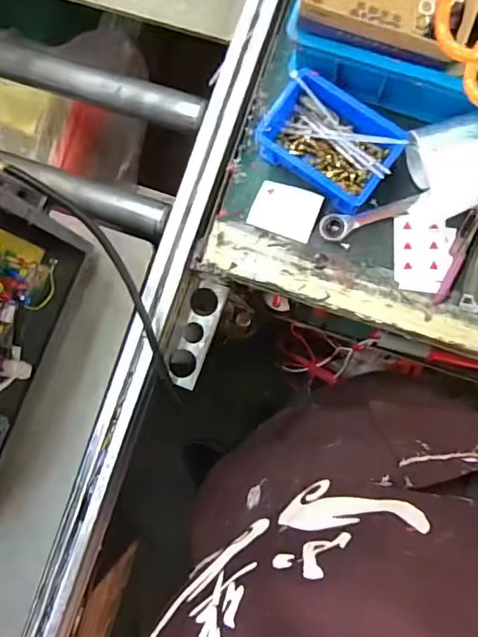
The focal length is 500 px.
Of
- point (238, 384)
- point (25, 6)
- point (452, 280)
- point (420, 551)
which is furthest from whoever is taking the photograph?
point (25, 6)

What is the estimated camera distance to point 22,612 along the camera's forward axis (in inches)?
25.19

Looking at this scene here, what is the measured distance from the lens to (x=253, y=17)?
658mm

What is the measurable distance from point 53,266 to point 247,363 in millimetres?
724

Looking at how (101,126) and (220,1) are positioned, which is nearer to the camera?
(220,1)

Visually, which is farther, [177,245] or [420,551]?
[177,245]

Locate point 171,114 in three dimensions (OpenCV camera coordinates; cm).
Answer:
(-9.2, -27.5, 68.6)

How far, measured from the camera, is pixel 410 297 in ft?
1.955

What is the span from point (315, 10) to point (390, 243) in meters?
0.262

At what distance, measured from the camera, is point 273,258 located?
61.7cm

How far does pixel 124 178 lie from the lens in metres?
0.910

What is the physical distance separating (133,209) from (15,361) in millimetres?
249

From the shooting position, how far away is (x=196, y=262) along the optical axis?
62.3cm

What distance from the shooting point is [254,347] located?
129.2 cm

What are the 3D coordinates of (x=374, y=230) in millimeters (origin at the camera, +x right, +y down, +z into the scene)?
(162, -105, 605)

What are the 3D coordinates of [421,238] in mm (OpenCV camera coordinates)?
(216, -94, 598)

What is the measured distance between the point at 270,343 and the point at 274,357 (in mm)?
39

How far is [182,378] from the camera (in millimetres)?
683

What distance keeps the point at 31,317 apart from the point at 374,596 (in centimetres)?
54.8

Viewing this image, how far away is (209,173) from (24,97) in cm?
39.2

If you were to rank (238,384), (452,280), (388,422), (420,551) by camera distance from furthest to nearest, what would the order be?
1. (238,384)
2. (452,280)
3. (388,422)
4. (420,551)

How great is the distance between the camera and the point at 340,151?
1.946 feet

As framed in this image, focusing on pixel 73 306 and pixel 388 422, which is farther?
pixel 73 306
